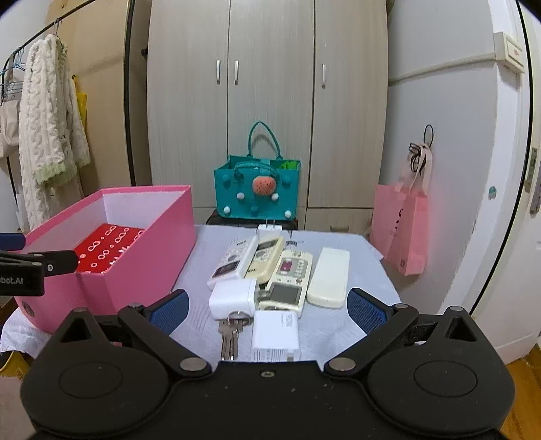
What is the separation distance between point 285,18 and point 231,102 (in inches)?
17.57

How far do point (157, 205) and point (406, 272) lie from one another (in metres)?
0.741

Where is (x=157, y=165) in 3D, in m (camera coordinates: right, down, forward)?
(-0.484, -0.308, 1.014)

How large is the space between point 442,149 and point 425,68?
34.1 cm

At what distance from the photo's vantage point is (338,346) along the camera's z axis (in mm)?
251

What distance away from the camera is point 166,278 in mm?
310

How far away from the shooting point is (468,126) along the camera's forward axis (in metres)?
0.482

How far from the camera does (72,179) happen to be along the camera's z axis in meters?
1.007

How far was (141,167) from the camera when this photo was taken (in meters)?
1.188

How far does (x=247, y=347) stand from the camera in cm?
25.7

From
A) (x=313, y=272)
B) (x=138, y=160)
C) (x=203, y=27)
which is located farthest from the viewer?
(x=138, y=160)

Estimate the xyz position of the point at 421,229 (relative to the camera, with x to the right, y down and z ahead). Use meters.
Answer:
(0.486, -0.017, 0.686)

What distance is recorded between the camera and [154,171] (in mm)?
1023

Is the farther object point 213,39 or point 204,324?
point 213,39

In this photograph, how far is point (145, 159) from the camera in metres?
1.202

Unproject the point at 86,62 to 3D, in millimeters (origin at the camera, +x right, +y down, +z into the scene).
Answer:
(-969, -925, 841)

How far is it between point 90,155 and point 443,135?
160.4cm

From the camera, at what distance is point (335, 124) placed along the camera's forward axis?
979 mm

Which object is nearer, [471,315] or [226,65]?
[471,315]

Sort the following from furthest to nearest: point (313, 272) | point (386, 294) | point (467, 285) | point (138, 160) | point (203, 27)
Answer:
1. point (138, 160)
2. point (203, 27)
3. point (467, 285)
4. point (313, 272)
5. point (386, 294)

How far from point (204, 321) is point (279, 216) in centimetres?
69.5

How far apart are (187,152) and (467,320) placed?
1.088 m

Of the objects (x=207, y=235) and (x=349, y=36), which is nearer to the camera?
(x=207, y=235)
